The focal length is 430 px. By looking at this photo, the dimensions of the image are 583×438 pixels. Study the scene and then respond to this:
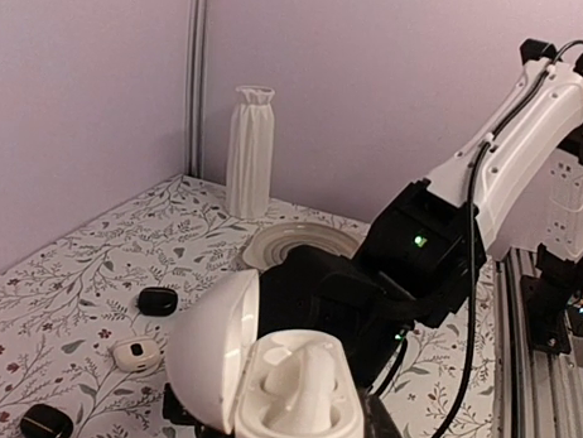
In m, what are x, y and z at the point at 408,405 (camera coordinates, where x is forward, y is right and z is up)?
(0.444, 0.131, -0.212)

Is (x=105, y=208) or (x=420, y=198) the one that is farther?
(x=105, y=208)

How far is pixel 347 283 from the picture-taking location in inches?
9.98

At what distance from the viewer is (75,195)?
687 mm

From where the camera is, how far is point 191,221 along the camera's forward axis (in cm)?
77.9

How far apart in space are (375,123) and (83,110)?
537 mm

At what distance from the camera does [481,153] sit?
302mm

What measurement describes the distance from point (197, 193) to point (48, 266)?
370 mm

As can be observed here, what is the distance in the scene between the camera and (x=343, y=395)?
76 millimetres

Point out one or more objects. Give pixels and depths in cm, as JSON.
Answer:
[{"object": "open charging case", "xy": [299, 436], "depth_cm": 6.4}]

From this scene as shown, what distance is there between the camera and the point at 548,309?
22.41 inches

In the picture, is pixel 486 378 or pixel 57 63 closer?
pixel 486 378

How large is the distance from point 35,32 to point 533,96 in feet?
2.08

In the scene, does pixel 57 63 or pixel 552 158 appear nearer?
pixel 552 158

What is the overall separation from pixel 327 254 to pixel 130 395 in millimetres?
302

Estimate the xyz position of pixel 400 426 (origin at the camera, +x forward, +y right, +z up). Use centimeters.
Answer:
(41.7, 11.6, -22.4)

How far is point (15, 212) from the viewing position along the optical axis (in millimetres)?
573

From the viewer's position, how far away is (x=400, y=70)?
0.75m
